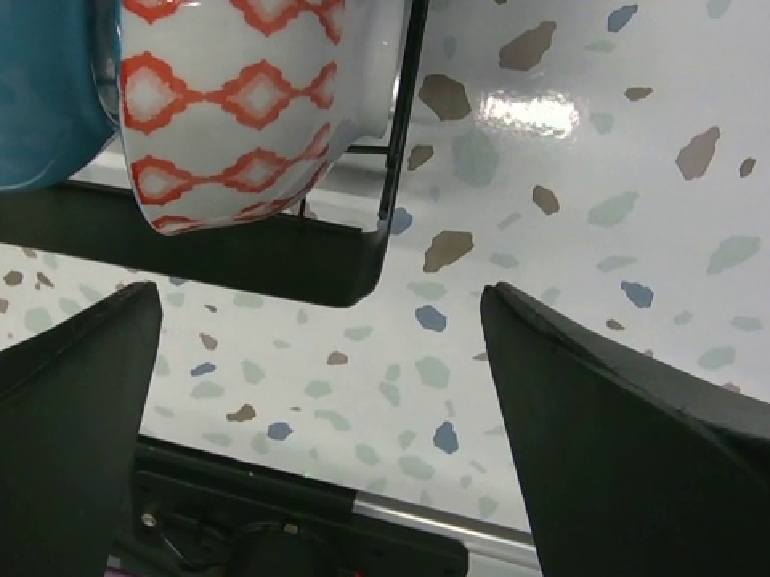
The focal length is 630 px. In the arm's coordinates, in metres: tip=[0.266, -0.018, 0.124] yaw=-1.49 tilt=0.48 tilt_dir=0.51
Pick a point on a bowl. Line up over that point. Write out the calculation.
Bowl: at (263, 7)
Going straight down, the gripper lands at: (378, 151)
Gap right in the picture ≈ -0.013 m
Gap up in the picture ≈ 0.064 m
Picture right, in the arm's axes = (cos(yaw), sin(yaw)) = (cos(-1.49), sin(-1.49)) = (0.081, -0.997)
Picture up, in the arm's axes = (-sin(yaw), cos(yaw)) = (0.997, 0.081)
Move = gap right × picture right + gap up × picture up = -0.013 × (0.081, -0.997) + 0.064 × (0.997, 0.081) = (0.063, 0.018) m
Target = tip + move = (0.266, -0.018) + (0.063, 0.018) = (0.329, 0.000) m
Length of the move = √(0.063² + 0.018²) = 0.066 m
Lined up before moving (within 0.02 m)? 0.066 ≥ 0.02, so no
